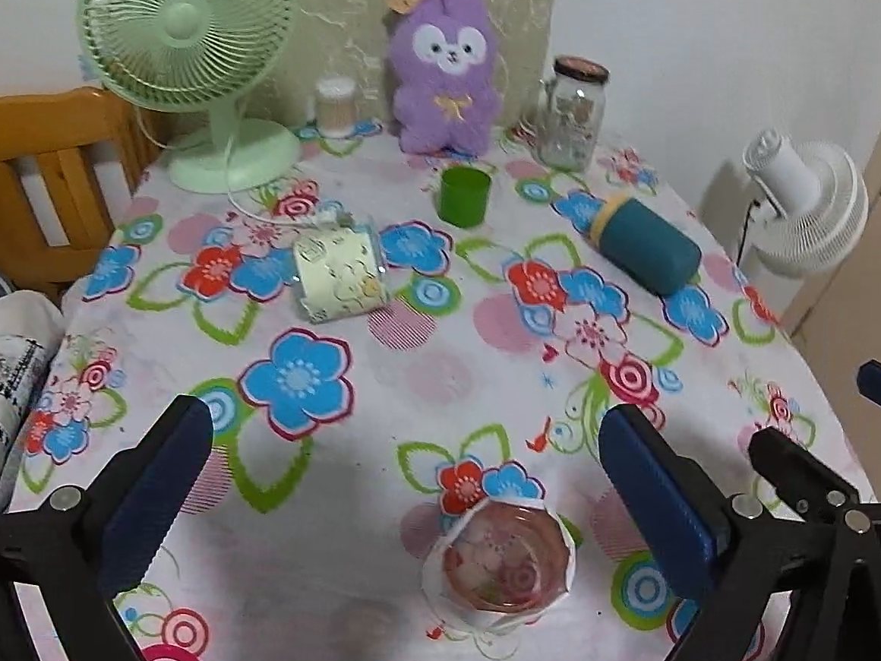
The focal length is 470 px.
> If the white fan were pushed directly away from the centre of the photo, which way would it move in the image, right or left?
1) left
2) right
2) right
> If an object sitting exactly at the photo's centre swapped places with the white fan, which way would that object move, right or left?
1) left
2) right
2) right
